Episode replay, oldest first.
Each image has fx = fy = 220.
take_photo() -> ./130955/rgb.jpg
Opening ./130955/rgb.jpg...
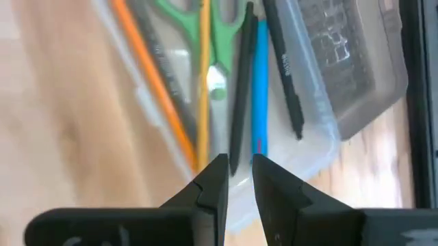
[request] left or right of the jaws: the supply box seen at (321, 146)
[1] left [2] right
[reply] [2] right
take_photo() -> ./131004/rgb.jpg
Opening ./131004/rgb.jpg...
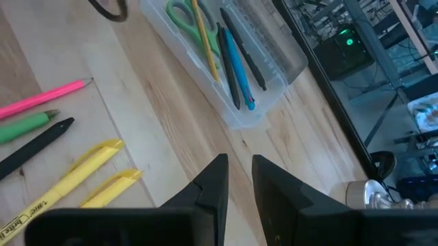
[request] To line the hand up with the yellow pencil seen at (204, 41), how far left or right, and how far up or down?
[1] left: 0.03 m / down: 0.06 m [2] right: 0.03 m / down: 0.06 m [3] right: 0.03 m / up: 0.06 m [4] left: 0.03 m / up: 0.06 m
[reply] [4] left: 0.03 m / up: 0.06 m
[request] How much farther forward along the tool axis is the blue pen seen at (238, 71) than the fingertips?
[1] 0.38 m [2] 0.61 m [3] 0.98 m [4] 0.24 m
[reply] [4] 0.24 m
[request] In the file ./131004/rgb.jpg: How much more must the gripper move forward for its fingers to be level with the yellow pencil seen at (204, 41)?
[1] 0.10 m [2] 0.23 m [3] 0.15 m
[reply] [2] 0.23 m
